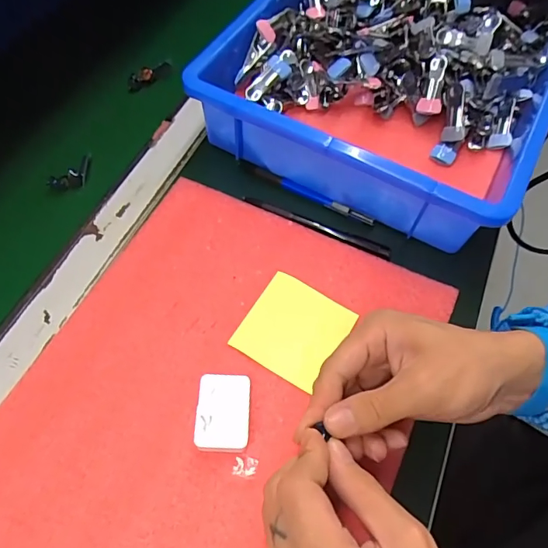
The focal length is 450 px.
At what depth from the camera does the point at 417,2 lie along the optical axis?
46.6 centimetres

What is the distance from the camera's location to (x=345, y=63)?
1.495 ft

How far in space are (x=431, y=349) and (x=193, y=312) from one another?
18.2 cm

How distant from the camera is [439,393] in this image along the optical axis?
24.9 cm

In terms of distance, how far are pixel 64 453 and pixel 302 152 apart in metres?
0.29

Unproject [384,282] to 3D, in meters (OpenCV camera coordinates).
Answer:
(0.092, 0.008, 0.376)

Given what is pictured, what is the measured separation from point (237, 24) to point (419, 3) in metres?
0.19

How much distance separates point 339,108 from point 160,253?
0.789 ft

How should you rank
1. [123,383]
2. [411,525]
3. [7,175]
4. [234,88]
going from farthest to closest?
[7,175] > [234,88] > [123,383] > [411,525]

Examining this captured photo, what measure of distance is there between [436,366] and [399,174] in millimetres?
156

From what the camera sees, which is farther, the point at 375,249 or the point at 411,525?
the point at 375,249

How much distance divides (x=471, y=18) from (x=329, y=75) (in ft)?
0.48

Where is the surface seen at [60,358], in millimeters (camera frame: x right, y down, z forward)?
(-159, 63, 329)

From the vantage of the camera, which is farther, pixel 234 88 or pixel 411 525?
pixel 234 88

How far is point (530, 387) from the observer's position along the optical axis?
0.921 feet

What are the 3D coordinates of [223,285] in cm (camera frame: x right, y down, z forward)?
(-4.1, 0.9, 36.8)

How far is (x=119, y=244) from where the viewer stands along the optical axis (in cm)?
39.2

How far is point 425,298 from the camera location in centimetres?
37.1

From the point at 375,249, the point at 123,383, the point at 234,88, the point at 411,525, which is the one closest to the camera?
the point at 411,525

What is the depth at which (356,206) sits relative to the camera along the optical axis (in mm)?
410

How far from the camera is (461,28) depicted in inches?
18.23

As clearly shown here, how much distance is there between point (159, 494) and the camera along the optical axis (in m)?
0.29

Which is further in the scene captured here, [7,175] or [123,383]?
[7,175]
